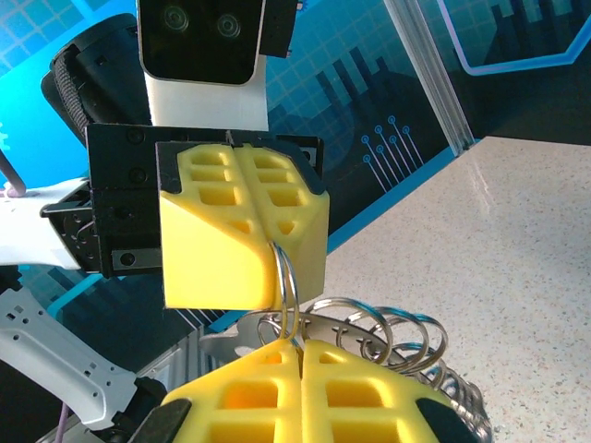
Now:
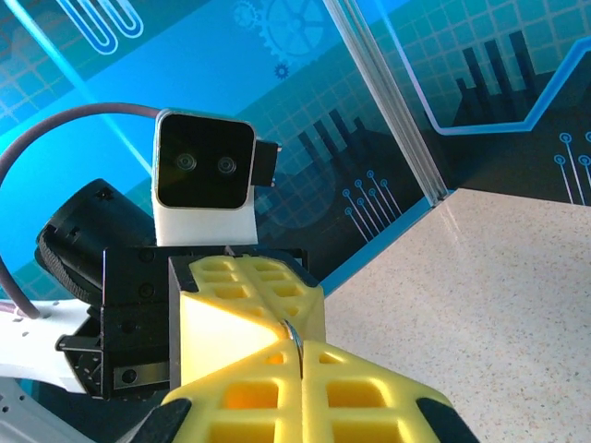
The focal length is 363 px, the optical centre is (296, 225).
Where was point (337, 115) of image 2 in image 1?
[358, 54]
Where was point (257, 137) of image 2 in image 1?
moved
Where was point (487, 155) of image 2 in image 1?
[519, 96]
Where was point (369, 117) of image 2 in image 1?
[393, 57]
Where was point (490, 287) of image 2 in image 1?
[511, 233]
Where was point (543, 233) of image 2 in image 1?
[575, 179]
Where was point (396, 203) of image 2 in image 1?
[418, 152]
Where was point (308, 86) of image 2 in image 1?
[328, 20]
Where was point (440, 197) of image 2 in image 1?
[465, 147]
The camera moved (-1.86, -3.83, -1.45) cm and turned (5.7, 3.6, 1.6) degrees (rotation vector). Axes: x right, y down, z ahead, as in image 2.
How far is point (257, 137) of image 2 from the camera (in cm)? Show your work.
Match in image 1: it moved, so can't triangulate
Depth by eye ≈ 16.9 cm
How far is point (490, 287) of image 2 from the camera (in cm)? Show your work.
Match in image 1: (511, 233)
Lens distortion: small
Without the rotation = (511, 233) rotated by (-5.7, -3.6, -1.6) degrees = (483, 263)
Parallax in y = 263 − 287 = -24 px
Pixels from centre = 263 − 225 = 38 px
Depth = (focal length × move down − pixels from centre × move ahead) / parallax = (363 × (-3.83) − 38 × (-1.45)) / (-24) = (-1390.29 − (-55.1)) / (-24) = -1335.19 / (-24) = 55.6 cm
